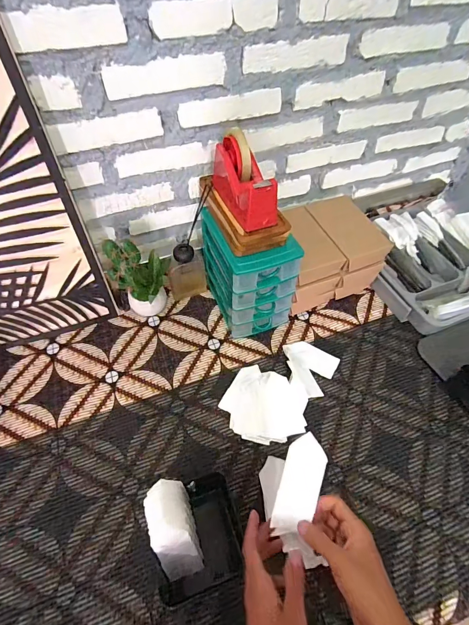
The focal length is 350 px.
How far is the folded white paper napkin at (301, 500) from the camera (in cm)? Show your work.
Edges: (306, 433), (306, 569)
Real span ≈ 16.2 cm
Span in the image = 569 - 433 = 136 px
Depth = focal length × real span / span in the image = 350 × 16.2 / 136 = 41.7 cm
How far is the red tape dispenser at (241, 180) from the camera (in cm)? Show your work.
Edges: (216, 144), (273, 226)
Real span ≈ 16.8 cm
Span in the image = √((273 - 216)² + (226 - 144)²) = 100 px
Depth = focal length × real span / span in the image = 350 × 16.8 / 100 = 58.8 cm
